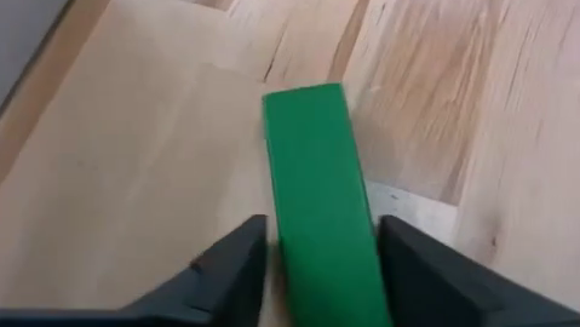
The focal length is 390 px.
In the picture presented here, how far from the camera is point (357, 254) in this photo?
0.095 meters

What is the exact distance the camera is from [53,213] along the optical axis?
117mm

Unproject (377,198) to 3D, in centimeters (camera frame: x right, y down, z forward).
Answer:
(2.5, 1.0, 11.2)

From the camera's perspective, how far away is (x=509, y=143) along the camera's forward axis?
0.379 feet

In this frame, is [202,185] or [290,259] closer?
[290,259]

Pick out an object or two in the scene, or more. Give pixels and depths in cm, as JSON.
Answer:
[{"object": "green bar", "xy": [320, 224], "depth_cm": 9.8}]

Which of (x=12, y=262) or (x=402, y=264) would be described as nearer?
(x=402, y=264)

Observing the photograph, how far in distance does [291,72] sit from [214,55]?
0.027 m

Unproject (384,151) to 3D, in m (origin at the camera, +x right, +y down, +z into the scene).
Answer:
(0.028, -0.003, 0.117)

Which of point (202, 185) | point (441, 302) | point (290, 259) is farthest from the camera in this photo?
point (202, 185)

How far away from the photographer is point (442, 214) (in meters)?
0.110

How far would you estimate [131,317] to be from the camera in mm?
35

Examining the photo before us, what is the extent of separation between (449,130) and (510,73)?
0.029m

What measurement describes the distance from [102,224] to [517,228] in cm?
11.8

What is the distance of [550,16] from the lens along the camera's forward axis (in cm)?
13.0

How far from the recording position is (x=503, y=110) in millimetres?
119

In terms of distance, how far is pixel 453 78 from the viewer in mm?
124

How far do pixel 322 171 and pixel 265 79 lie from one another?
0.140 ft
